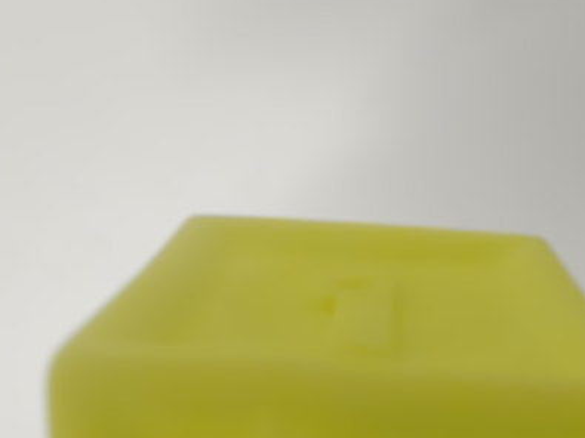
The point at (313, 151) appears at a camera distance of 14.4 in.
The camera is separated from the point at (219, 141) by 14.5 in.
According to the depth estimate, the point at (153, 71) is 14.3 in from the camera.
